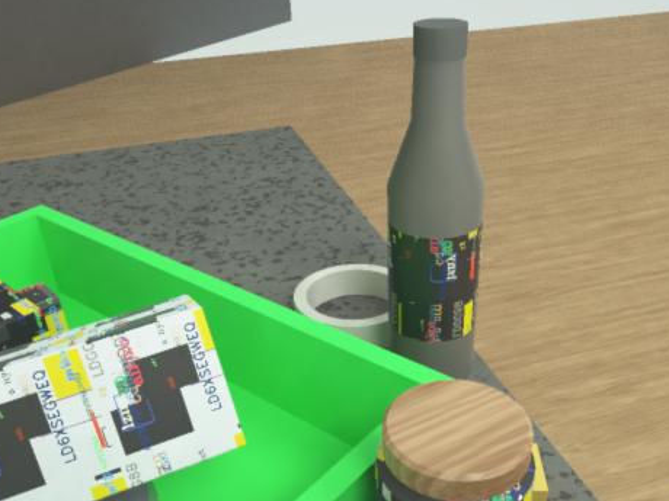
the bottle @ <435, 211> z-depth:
0.41 metres
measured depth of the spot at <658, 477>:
1.30 metres
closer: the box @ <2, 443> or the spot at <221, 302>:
The box @ <2, 443>
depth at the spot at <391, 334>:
0.48 metres
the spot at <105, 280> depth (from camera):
0.55 metres
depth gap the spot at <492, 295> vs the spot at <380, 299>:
1.33 metres
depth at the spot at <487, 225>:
2.30 metres
